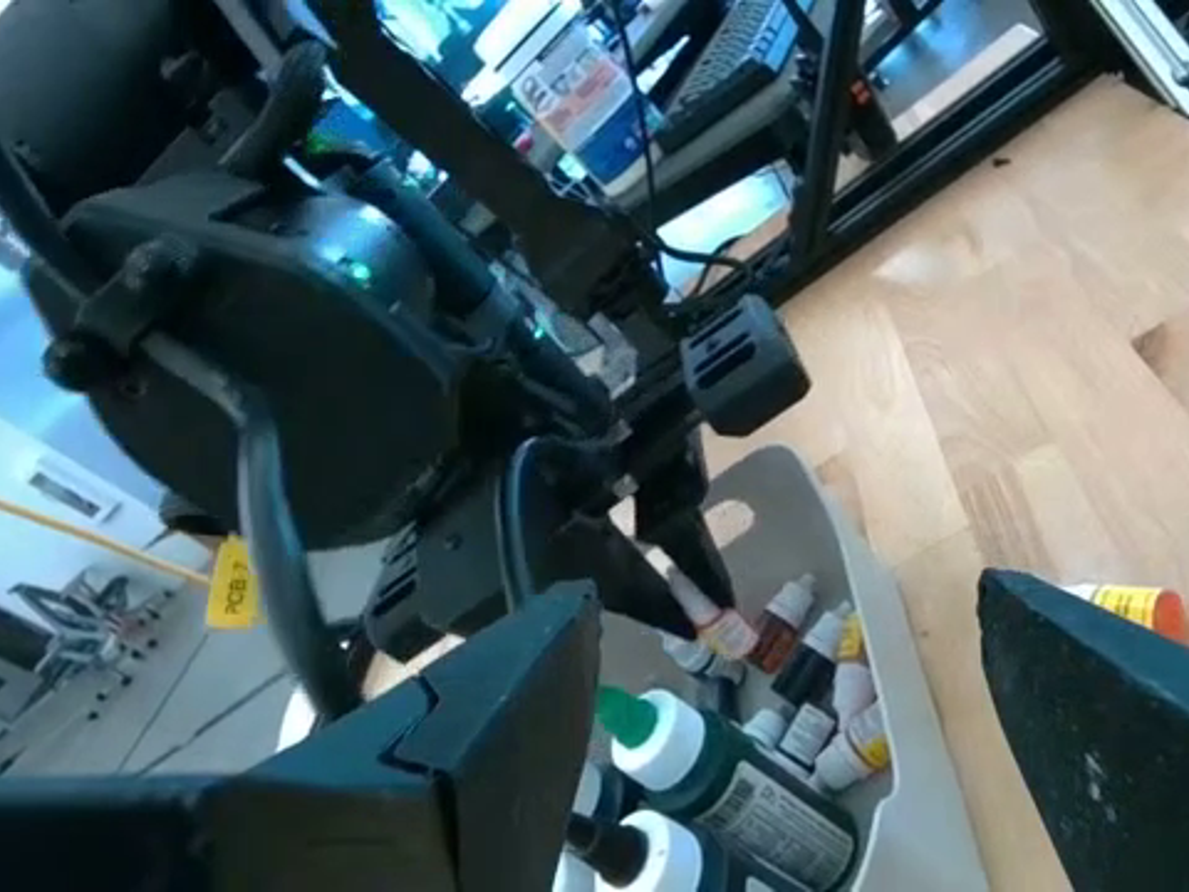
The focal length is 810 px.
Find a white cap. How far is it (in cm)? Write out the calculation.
Position in the image: (657, 764)
Opposite edges: (634, 779), (687, 704)
Size in pixels = √((687 − 634)² + (779 − 704)²) = 92 px
Actual size ≈ 2.6 cm
Depth = focal length × actual size / size in pixels = 810 × 2.6 / 92 = 22.9 cm
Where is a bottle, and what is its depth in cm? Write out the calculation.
Position in the image: (779, 628)
Opposite edges: (761, 667), (800, 579)
Size in pixels = √((800 − 761)² + (667 − 579)²) = 96 px
Actual size ≈ 4.2 cm
Depth = focal length × actual size / size in pixels = 810 × 4.2 / 96 = 35.4 cm
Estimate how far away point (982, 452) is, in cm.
36.6
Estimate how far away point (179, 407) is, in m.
0.149
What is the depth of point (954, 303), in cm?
45.7
